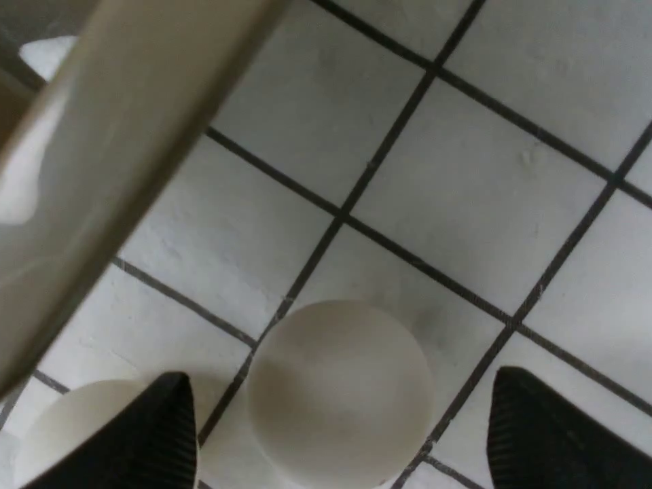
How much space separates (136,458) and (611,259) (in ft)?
0.358

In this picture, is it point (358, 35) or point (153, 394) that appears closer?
point (153, 394)

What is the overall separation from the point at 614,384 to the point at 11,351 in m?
0.129

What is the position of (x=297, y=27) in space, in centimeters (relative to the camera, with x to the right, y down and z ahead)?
(-0.7, -5.0, 14.4)

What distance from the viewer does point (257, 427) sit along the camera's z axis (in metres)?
0.154

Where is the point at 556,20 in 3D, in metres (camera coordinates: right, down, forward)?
(0.051, -0.049, 0.138)

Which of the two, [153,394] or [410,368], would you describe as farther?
[410,368]

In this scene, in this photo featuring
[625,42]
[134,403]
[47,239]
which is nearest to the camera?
[47,239]

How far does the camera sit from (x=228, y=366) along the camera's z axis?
15.4 cm

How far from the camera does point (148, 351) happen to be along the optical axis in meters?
0.156

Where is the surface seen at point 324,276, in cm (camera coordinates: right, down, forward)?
(0.0, 0.8, 14.9)

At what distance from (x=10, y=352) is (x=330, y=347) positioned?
9.3cm

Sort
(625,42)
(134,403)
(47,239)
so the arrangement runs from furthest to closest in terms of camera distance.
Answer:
(625,42), (134,403), (47,239)

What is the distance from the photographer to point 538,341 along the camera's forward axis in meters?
0.144

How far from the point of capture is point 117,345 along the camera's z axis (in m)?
0.157

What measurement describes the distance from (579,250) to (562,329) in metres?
0.019

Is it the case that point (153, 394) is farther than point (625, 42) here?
No

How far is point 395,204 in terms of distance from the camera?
5.71 inches

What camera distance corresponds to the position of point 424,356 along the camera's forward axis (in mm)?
147

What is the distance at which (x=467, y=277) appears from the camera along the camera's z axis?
0.475 ft

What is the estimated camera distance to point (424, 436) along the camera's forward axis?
0.149m

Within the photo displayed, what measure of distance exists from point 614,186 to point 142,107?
0.376ft

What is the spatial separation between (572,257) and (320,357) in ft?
0.207
